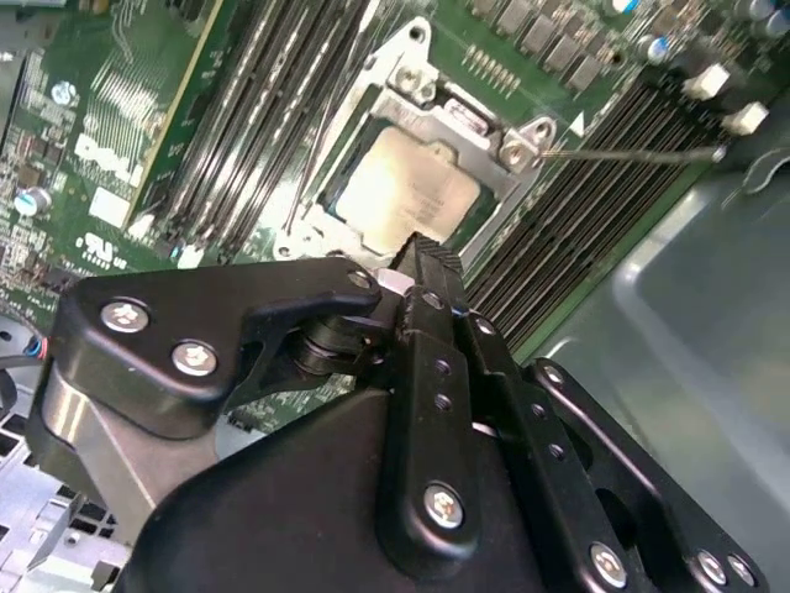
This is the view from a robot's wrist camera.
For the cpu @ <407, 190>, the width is 44 millimeters.
